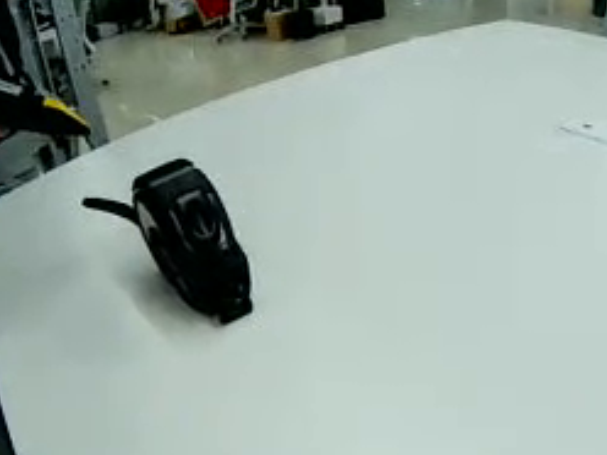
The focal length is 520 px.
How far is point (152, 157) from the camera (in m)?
0.571
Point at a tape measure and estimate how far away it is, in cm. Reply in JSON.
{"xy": [192, 236], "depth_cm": 30.7}
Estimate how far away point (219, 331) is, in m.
0.316
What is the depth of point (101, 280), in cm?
37.8
